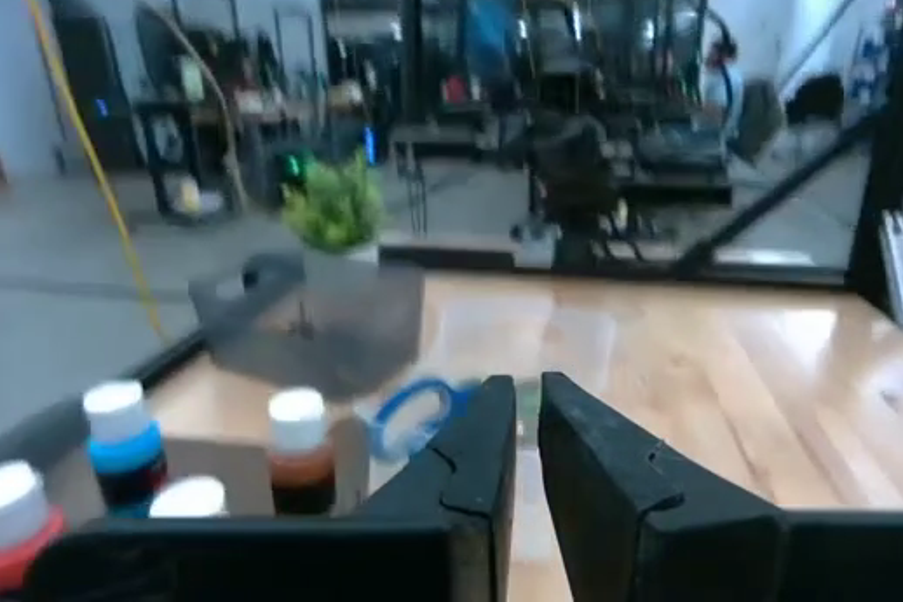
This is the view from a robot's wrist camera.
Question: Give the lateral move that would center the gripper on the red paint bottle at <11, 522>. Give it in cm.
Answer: Maybe 19.5cm to the left.

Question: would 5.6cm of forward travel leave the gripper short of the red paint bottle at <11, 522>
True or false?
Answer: True.

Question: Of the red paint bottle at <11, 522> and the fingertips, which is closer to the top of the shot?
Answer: The fingertips are closer to the top edge than the red paint bottle at <11, 522>.

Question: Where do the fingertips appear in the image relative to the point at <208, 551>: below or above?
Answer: In the image, the fingertips are above the point at <208, 551>.

